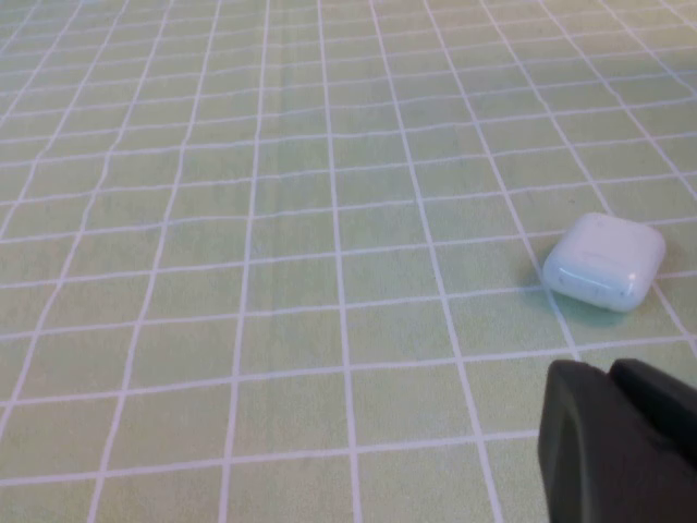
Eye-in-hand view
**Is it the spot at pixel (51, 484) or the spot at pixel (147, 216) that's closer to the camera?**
Going with the spot at pixel (51, 484).

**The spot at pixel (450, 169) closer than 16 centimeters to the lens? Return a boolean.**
false

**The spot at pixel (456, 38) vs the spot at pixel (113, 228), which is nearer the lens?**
The spot at pixel (113, 228), I think.

